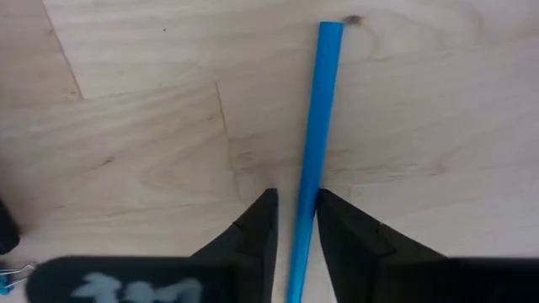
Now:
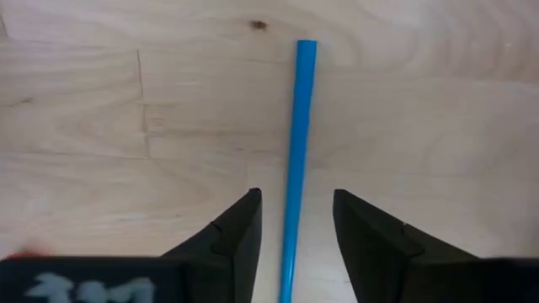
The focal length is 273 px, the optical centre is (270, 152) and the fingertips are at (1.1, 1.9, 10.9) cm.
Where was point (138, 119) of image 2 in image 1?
[224, 157]
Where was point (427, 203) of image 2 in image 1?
out of view
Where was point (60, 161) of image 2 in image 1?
[148, 217]
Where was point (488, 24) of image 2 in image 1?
out of view
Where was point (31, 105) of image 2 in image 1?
[113, 164]
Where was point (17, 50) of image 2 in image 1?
[92, 109]
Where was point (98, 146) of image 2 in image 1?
[184, 196]
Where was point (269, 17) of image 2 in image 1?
[363, 7]
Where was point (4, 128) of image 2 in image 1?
[89, 193]
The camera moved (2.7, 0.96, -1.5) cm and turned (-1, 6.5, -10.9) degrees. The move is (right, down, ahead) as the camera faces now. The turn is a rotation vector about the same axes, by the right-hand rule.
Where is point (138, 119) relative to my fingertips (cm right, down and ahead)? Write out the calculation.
Same point in image 1: (224, 157)
Lens distortion: small
Without the rotation = (224, 157) rotated by (1, -6.5, 10.9) degrees = (192, 140)
Disparity in x = 192 - 138 = 54 px
Pixels from centre = 192 - 270 = -78 px
Depth = (focal length · move right - pixels from centre · move ahead) / disparity = (273 · 2.7 - (-78) · (-1.5)) / 54 = (737.1 - 117) / 54 = 620.1 / 54 = 11.5 cm
Right of the camera = (x - centre x) · depth / focal length = (138 - 270) · 11.5 / 273 = -5.6 cm
Down from the camera = (y - centre y) · depth / focal length = (119 - 152) · 11.5 / 273 = -1.4 cm
Offset = (right, down, depth) - fingertips = (-5.6, -1.4, 11.5) - (1.1, 1.9, 10.9) = (-6.7, -3.3, 0.6) cm
Between the fingers? no
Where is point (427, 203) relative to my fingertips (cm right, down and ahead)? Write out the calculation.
Same point in image 1: out of view, so can't triangulate
Depth ≈ 13.6 cm
Right of the camera = (x - centre x) · depth / focal length = (427 - 270) · 13.6 / 273 = 7.8 cm
Down from the camera = (y - centre y) · depth / focal length = (203 - 152) · 13.6 / 273 = 2.5 cm
Offset = (right, down, depth) - fingertips = (7.8, 2.5, 13.6) - (1.1, 1.9, 10.9) = (6.7, 0.6, 2.7) cm
Between the fingers? no
